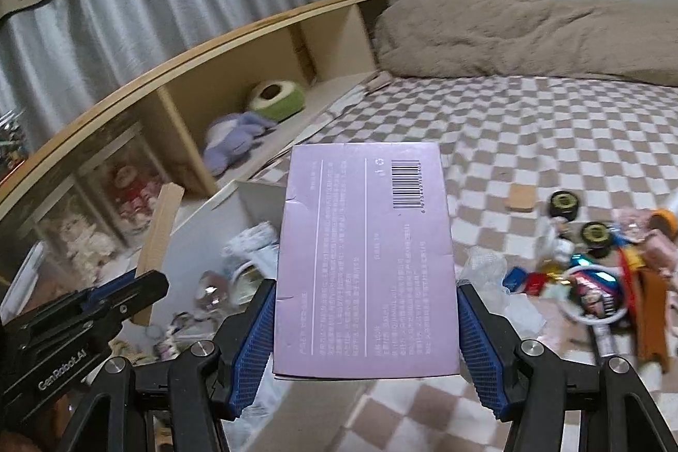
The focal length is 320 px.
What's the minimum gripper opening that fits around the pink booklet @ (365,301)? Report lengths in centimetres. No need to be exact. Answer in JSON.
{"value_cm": 6}

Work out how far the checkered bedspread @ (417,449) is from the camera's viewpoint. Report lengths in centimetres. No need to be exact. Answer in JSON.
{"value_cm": 21}

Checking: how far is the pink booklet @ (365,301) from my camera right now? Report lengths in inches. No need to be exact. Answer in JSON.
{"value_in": 4}

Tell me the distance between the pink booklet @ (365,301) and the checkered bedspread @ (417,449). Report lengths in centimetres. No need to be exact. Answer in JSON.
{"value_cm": 20}

